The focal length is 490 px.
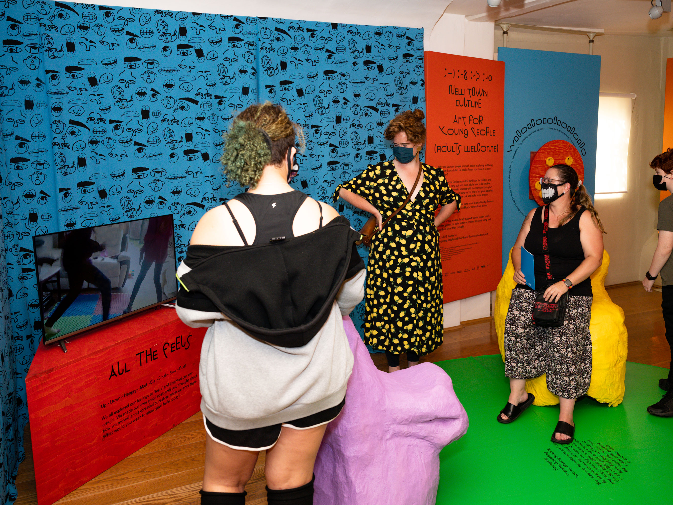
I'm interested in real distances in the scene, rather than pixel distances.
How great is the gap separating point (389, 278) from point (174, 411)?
1.61 m

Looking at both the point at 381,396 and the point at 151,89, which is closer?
the point at 381,396

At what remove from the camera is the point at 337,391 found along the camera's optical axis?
4.82 feet

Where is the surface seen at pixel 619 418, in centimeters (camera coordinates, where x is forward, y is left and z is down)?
(294, -171, 101)

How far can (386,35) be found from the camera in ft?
13.0

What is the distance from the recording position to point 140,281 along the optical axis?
302 cm

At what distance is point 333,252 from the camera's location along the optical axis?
1.39 metres

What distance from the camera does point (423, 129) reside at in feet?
10.2

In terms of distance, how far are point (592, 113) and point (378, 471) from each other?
4.95m

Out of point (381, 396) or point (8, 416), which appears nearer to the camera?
point (381, 396)

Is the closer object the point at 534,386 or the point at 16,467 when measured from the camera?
the point at 16,467

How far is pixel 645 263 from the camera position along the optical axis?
6.18 m

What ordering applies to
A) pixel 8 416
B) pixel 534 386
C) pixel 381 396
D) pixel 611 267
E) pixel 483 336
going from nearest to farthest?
pixel 381 396 < pixel 8 416 < pixel 534 386 < pixel 483 336 < pixel 611 267

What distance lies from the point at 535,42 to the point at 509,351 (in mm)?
3903

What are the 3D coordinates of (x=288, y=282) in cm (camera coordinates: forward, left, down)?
(132, 13, 8)

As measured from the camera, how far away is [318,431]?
1.51 metres

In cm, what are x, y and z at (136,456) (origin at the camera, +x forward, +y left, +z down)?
(276, 114, 116)

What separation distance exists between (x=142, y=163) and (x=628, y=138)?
18.3 ft

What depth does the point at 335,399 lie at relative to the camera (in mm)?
1489

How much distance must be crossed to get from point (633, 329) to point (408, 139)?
3.06 meters

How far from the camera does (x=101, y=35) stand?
9.77 ft

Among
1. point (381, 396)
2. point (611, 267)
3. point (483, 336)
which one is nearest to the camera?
point (381, 396)

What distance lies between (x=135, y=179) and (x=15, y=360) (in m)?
1.31
